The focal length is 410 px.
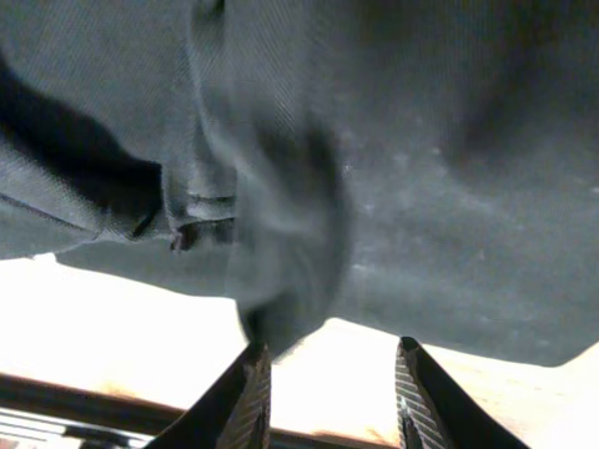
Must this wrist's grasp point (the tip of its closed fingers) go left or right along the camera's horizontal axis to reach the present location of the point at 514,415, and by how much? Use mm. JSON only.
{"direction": "right", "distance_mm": 136}

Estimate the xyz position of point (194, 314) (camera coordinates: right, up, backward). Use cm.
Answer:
(-5.7, -4.9, -22.5)

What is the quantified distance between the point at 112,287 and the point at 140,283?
0.056 ft

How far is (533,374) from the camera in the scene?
22.4 centimetres

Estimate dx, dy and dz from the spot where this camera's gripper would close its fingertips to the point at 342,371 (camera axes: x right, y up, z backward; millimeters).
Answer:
(19, -55, -151)

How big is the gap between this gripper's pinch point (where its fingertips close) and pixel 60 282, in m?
0.182

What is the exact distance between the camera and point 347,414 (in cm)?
28.3

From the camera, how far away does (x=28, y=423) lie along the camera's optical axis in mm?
314

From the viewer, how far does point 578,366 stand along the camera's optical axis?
0.702 ft

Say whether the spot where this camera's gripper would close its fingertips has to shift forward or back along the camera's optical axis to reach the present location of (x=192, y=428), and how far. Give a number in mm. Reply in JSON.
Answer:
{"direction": "back", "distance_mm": 36}

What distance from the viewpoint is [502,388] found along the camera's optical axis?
9.36 inches

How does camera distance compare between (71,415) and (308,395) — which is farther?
(71,415)

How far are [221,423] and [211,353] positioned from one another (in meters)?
0.199

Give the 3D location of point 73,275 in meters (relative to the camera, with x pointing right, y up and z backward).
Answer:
(-0.115, -0.026, -0.215)

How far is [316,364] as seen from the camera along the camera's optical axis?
0.245 m

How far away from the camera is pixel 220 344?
242mm

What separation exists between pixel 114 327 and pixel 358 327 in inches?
5.58

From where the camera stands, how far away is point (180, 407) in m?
0.304

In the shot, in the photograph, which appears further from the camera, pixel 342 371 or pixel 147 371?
pixel 147 371

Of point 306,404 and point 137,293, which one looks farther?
point 306,404

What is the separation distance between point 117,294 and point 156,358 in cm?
6.1

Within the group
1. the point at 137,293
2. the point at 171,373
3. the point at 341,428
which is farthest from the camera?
the point at 341,428

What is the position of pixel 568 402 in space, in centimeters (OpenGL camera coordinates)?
(16.8, -11.1, -23.9)

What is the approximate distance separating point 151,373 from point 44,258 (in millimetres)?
108

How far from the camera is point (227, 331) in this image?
23.2 cm

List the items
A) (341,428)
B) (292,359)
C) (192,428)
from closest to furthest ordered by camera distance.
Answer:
1. (192,428)
2. (292,359)
3. (341,428)

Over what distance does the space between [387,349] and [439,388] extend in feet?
0.548
